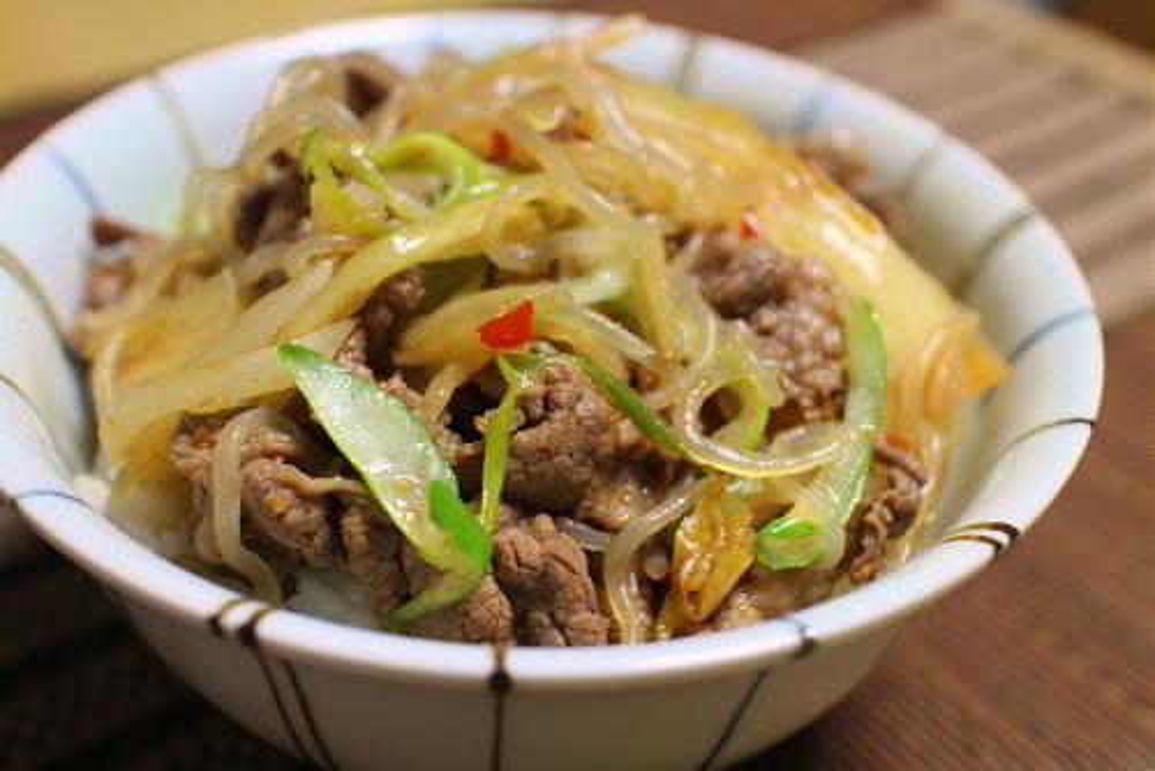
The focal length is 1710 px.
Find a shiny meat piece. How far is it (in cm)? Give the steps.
Position in the image: (781, 317)
Endpoints: (721, 231), (841, 405)
Size in the image = sqrt((841 - 721)**2 + (405 - 231)**2) = 211 px
Real size ~ 3.2 cm
Distance = focal length * real size / size in the image = 1710 * 3.2 / 211 = 25.9 cm
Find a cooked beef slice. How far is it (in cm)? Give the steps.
Position in the image: (289, 511)
Endpoints: (172, 442), (400, 578)
Size in the image = sqrt((400 - 172)**2 + (578 - 442)**2) = 265 px
Real size ~ 3.5 cm
Distance = focal length * real size / size in the image = 1710 * 3.5 / 265 = 22.6 cm
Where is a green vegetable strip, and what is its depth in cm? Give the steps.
Position in the image: (396, 474)
Endpoints: (296, 345), (474, 589)
Size in the image = sqrt((474 - 296)**2 + (589 - 345)**2) = 302 px
Real size ~ 3.9 cm
Distance = focal length * real size / size in the image = 1710 * 3.9 / 302 = 22.1 cm
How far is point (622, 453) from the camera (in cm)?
23.7
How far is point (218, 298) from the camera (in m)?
0.267
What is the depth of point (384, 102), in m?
0.285
